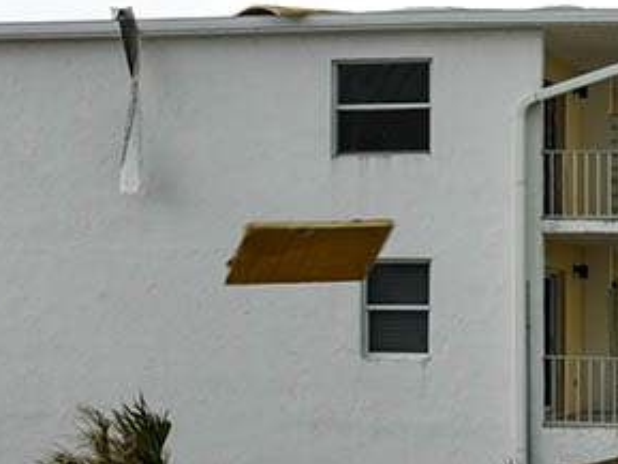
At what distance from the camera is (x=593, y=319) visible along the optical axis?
2378cm

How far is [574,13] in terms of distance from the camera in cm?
1932

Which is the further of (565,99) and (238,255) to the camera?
(565,99)

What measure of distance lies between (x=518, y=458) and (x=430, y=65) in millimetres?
4584

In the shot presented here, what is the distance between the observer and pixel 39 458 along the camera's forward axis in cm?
2050

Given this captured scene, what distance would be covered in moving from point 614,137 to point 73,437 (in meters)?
8.32

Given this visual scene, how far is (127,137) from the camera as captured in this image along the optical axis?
65.8 feet

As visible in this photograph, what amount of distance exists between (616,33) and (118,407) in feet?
23.4

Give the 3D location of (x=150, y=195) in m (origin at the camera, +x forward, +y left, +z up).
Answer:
(20.59, 1.88, 0.43)

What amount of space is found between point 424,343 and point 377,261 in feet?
3.54

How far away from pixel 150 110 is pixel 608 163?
5397mm

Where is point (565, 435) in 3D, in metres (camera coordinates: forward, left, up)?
(19.42, -2.87, -2.27)

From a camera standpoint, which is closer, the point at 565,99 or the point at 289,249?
the point at 289,249

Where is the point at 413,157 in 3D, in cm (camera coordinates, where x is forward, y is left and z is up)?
(1999, -120, 86)

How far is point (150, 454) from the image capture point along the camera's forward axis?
13572 mm

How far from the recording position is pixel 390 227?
18397mm

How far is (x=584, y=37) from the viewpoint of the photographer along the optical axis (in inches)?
788

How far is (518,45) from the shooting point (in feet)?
64.6

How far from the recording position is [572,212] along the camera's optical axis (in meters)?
20.2

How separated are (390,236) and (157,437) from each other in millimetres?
6818
